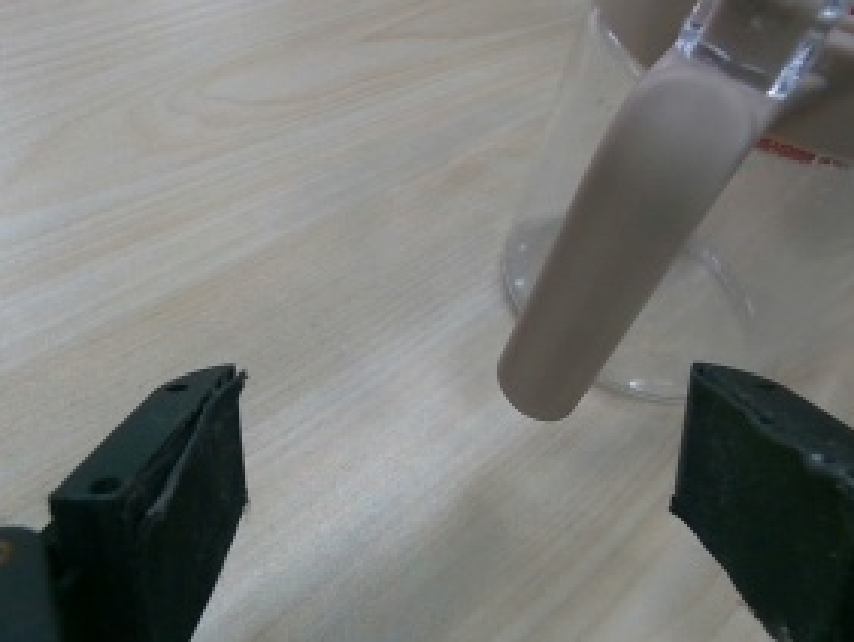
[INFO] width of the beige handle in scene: 1.7 cm
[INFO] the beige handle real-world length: 6.6 cm
